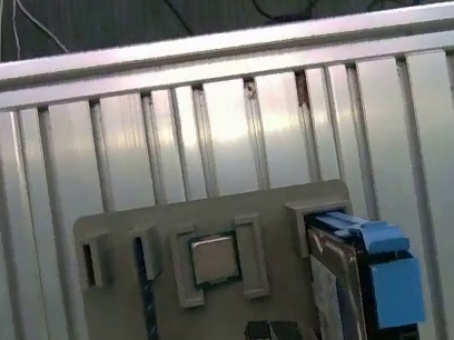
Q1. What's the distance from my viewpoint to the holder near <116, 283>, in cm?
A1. The depth is 32.5 centimeters.

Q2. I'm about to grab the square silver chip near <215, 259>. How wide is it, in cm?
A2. Approximately 3.1 centimeters.

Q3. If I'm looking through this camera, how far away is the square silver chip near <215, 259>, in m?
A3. 0.318 meters.

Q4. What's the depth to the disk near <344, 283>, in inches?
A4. 8.1 inches from the camera.

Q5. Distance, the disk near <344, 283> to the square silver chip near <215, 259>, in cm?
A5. I'd say 13.2 centimeters.

